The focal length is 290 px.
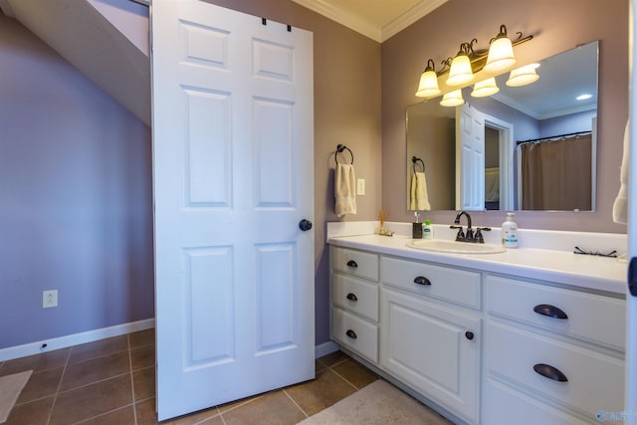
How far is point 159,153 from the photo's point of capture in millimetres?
1358

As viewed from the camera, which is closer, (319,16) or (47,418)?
(47,418)

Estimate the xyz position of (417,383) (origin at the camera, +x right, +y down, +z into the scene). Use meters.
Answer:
(0.49, 0.85, 1.43)

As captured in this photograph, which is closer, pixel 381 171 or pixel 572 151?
pixel 572 151

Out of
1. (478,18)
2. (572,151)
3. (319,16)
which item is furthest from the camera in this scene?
(319,16)

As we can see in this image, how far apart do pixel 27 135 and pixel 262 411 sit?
95.1 inches

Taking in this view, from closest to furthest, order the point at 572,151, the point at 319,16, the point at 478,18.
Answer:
the point at 572,151
the point at 478,18
the point at 319,16

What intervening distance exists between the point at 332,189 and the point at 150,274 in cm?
180

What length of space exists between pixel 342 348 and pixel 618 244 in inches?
63.5

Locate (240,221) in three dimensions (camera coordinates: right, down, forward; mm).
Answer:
(-419, 48, 1543)

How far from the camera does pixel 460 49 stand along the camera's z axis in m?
1.75

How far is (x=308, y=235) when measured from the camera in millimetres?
1729

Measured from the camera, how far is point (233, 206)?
1.53m

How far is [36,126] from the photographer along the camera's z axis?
2051 millimetres

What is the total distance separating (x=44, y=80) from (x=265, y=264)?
2.14m

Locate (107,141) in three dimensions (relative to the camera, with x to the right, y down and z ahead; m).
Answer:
(-1.70, -0.57, 2.33)

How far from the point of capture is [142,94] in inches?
81.5

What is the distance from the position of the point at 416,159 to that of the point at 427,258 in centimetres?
94

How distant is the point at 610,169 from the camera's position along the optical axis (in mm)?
1238

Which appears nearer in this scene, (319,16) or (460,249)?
(460,249)

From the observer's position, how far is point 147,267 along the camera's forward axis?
2.50 meters

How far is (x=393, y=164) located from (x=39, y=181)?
2594 mm

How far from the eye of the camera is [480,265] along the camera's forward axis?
1.15m
